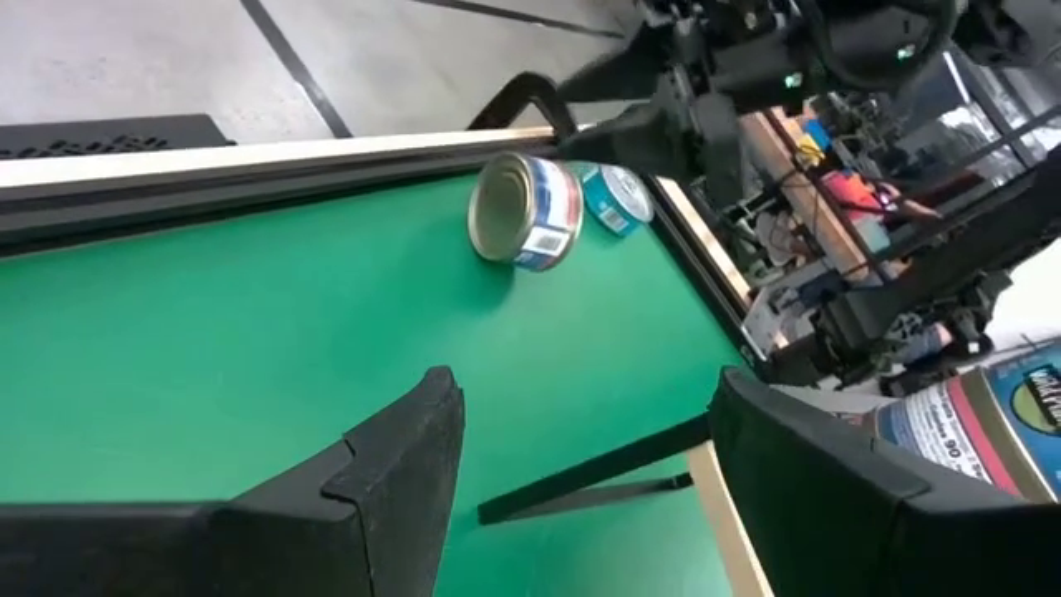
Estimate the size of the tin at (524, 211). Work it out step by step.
Physical size ≈ 8.6 cm
Edges: (471, 198), (580, 225)
Size in the image = √((580 - 471)² + (225 - 198)²) = 112 px
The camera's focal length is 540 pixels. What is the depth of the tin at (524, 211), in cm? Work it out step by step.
Distance from the camera = focal length · physical size / size in the image = 540 · 8.6 / 112 = 41.5 cm
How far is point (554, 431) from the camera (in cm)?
37.4
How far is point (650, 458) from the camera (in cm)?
22.7
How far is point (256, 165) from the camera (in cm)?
29.2
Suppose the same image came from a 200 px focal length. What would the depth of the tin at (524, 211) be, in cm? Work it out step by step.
Distance from the camera = focal length · physical size / size in the image = 200 · 8.6 / 112 = 15.4 cm
